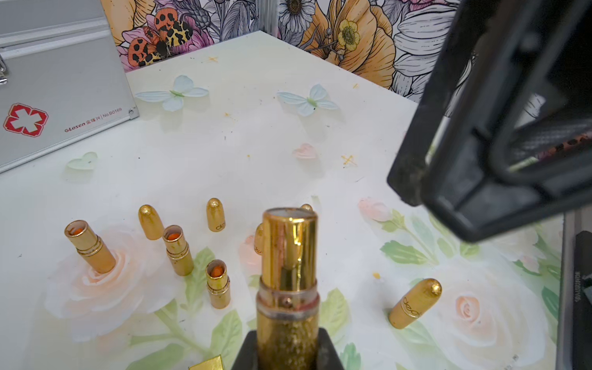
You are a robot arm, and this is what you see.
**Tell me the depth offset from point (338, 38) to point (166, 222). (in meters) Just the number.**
-0.374

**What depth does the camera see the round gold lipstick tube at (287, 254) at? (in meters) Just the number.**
0.077

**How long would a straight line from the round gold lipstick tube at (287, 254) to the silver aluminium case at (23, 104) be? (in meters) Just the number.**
0.397

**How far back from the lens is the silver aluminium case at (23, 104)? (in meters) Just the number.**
0.299

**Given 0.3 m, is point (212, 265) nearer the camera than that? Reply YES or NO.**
YES.

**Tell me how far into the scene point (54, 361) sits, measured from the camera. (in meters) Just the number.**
0.202

